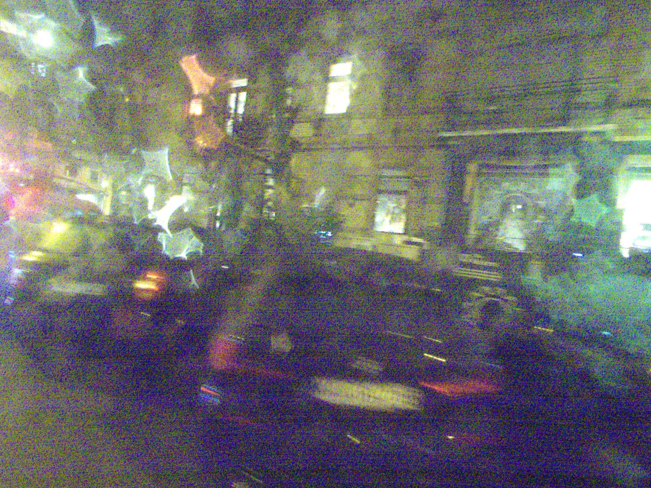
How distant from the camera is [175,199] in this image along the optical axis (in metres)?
17.7

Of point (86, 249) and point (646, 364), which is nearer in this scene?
point (646, 364)

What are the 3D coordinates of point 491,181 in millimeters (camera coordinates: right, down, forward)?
(5876, -2106, 14162)

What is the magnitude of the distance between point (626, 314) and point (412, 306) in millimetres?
1447

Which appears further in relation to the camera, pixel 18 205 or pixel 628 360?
pixel 18 205

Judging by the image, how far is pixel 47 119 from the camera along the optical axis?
16.6m

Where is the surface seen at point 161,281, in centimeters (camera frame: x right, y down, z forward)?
(-166, 37, 411)

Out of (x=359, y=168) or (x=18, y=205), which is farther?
(x=359, y=168)

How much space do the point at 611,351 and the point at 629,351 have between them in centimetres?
15

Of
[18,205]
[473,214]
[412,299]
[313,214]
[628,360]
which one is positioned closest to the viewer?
[412,299]

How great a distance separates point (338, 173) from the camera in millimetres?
13469

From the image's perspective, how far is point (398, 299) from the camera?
2.34 meters

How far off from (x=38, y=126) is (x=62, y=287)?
1620 cm

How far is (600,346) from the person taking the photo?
8.77 ft

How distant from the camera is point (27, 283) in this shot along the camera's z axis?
12.9 feet

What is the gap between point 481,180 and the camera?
11.2 metres

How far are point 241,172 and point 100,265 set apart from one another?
376 inches

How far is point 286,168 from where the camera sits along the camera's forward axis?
35.0 feet

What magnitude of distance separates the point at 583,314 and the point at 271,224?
721 centimetres

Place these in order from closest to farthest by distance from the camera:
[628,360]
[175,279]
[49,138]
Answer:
[628,360], [175,279], [49,138]

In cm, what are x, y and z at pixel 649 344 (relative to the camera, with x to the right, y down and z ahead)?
(185, 55, 225)

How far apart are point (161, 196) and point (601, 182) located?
1641 centimetres

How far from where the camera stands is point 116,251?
161 inches
